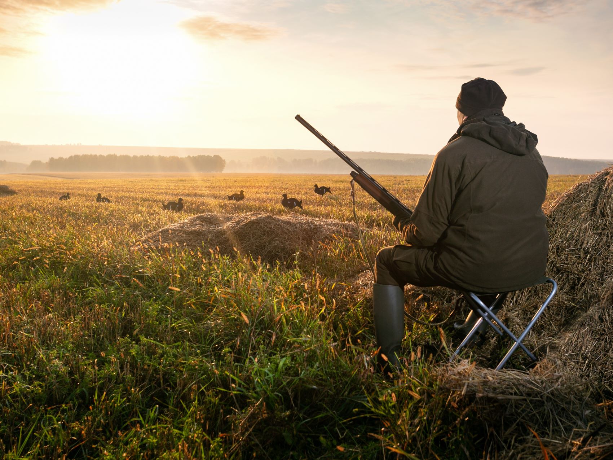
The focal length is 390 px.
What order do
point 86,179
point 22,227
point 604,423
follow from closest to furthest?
1. point 604,423
2. point 22,227
3. point 86,179

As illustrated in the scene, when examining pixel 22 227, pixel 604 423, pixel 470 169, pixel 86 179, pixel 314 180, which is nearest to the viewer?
pixel 604 423

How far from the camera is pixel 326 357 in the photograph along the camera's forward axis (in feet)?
10.2

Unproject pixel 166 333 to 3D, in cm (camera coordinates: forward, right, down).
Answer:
(373, -134, 99)

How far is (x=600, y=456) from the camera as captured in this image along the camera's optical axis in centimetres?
196

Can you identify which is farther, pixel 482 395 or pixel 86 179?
pixel 86 179

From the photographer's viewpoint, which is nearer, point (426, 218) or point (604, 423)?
point (604, 423)

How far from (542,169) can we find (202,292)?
11.4 ft

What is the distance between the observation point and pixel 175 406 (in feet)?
9.84

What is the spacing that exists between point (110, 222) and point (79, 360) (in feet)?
27.4

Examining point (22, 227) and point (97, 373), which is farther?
point (22, 227)

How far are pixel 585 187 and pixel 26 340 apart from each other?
585 cm

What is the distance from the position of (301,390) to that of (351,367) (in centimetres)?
43

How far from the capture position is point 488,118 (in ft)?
10.1

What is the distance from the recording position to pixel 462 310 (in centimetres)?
436

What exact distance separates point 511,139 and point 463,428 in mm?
1978

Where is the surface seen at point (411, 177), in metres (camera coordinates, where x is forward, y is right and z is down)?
(49.12, 13.32, -6.60)

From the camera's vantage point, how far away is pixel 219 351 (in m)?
3.54

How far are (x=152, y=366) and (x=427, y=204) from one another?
263 cm

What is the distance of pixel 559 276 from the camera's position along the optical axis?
4.23 metres

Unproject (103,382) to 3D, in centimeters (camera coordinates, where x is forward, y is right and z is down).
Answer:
(312, -163, 122)

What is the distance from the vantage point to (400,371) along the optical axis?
11.0 feet

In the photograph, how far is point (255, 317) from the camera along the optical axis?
3559mm
